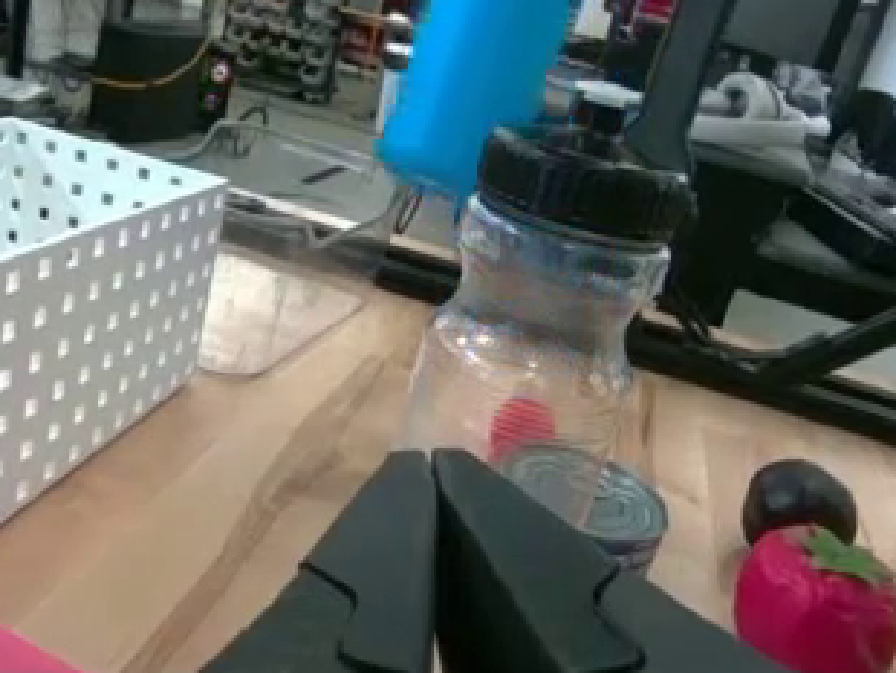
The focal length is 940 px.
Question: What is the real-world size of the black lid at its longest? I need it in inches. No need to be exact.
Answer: 3 inches

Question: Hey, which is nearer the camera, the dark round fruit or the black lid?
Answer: the black lid

